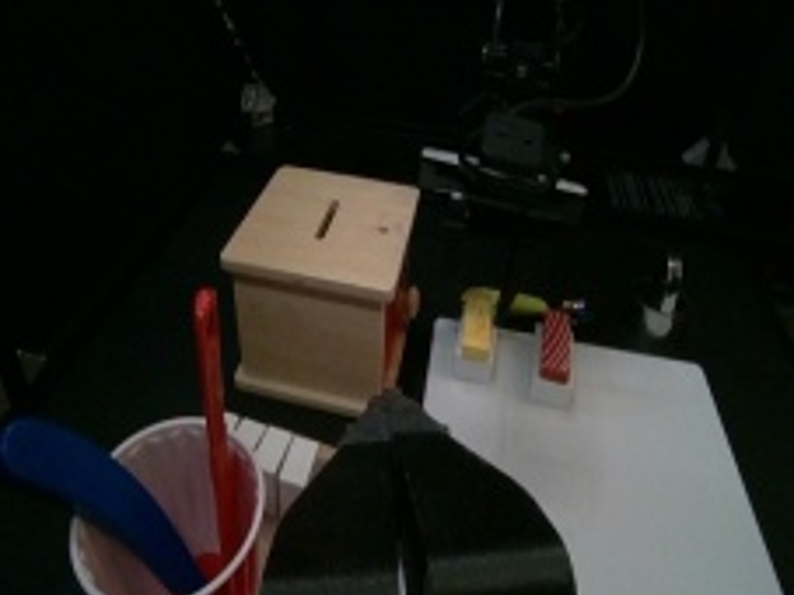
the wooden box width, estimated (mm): 171
